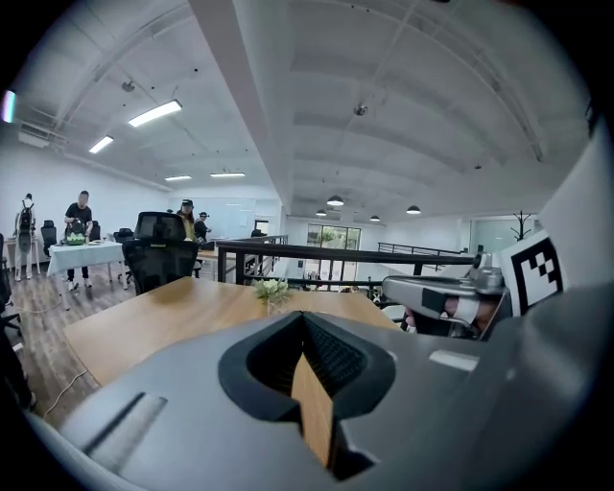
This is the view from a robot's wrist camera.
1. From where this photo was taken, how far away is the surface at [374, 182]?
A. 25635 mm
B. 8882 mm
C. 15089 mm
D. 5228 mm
D. 5228 mm
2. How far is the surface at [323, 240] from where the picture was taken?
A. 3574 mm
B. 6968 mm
B. 6968 mm
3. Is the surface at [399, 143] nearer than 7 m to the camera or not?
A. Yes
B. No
A. Yes
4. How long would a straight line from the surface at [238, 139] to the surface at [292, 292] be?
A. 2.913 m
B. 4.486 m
B. 4.486 m
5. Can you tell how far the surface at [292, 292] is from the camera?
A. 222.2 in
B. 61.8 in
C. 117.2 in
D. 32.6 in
D. 32.6 in
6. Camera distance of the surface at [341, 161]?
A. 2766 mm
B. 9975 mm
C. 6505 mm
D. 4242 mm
D. 4242 mm
